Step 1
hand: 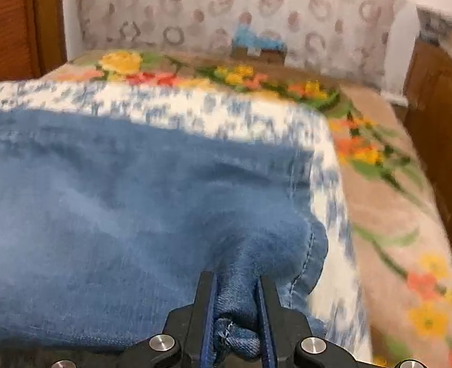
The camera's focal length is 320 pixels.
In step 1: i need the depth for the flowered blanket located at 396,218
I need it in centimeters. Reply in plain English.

About 66.9 cm.

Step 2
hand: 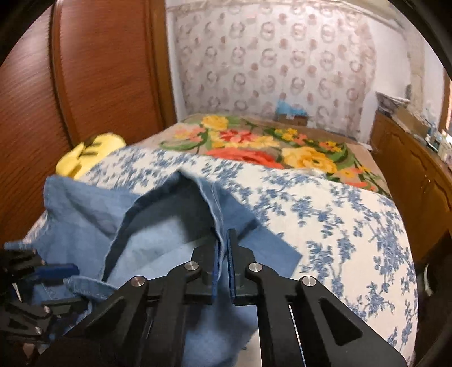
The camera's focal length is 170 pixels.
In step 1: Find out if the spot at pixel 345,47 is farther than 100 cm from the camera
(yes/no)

yes

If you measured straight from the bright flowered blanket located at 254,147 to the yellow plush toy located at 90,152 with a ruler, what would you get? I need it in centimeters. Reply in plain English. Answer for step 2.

That's roughly 83.8 cm.

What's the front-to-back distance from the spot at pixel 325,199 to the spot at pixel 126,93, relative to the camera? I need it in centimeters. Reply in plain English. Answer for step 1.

15.7 cm, approximately.

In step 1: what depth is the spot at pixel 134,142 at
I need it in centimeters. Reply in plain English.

Approximately 28.4 cm.

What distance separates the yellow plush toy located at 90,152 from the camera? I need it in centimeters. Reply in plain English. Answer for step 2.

58.4 cm or so.

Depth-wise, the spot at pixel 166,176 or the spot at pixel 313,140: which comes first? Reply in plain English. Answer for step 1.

The spot at pixel 166,176 is closest.

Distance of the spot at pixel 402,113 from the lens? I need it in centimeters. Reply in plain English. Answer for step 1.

It's 189.1 cm away.

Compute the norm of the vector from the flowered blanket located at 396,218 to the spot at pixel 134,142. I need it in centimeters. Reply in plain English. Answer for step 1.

I'd say 62.1 cm.

